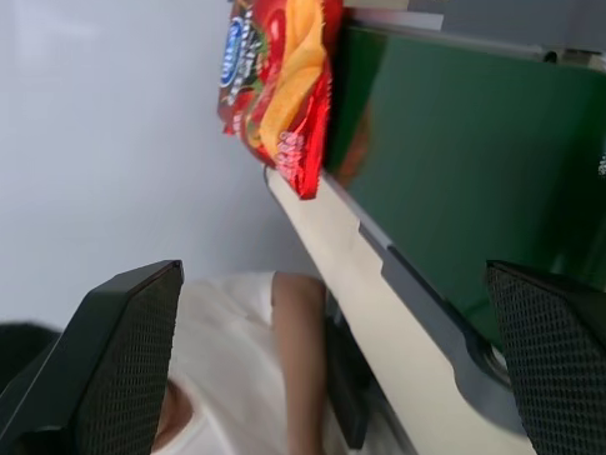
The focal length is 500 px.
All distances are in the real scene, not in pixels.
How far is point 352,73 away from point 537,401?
190 mm

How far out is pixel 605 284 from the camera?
0.11 metres

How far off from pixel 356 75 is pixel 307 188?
6.8cm

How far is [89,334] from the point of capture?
0.07 metres

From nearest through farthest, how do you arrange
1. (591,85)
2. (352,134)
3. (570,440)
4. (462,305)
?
(570,440), (591,85), (462,305), (352,134)

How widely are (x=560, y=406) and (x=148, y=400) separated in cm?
6.5

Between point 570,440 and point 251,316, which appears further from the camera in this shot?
point 251,316

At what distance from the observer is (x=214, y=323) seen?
0.76m

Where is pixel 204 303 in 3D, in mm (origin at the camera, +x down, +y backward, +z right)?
(121, -782, -157)

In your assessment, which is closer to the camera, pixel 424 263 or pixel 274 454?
pixel 424 263

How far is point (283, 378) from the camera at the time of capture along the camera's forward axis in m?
0.69

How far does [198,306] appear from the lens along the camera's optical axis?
2.550ft

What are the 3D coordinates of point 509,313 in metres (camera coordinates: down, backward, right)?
(0.016, -0.094, 0.039)

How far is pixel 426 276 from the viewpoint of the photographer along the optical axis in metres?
0.17

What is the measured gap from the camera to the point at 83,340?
66 millimetres

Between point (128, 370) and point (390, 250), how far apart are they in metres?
0.14

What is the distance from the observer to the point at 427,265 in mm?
171

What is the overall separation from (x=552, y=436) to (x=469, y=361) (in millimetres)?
57

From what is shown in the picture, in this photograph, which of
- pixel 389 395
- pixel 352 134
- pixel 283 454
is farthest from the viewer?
pixel 283 454

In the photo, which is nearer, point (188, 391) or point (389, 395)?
point (389, 395)

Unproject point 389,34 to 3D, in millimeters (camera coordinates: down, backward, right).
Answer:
(-80, -208, 36)

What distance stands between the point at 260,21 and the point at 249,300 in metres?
0.51

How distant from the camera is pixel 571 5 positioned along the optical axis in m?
0.11
